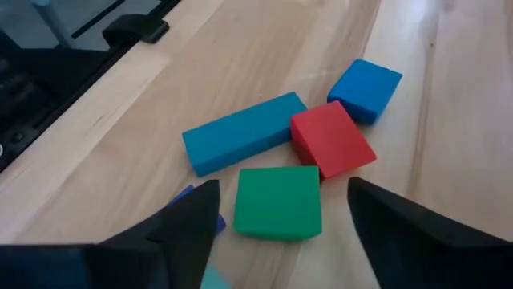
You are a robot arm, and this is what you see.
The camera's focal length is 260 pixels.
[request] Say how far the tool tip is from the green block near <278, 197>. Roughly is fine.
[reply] about 1 cm
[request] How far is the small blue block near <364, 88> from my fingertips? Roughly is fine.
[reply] about 8 cm
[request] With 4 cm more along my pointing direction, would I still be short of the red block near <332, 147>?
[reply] no
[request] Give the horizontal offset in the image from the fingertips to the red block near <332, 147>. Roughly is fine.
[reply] right 3 cm
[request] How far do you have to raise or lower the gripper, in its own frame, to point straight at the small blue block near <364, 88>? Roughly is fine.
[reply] up 3 cm
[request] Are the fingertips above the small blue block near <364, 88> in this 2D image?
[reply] no
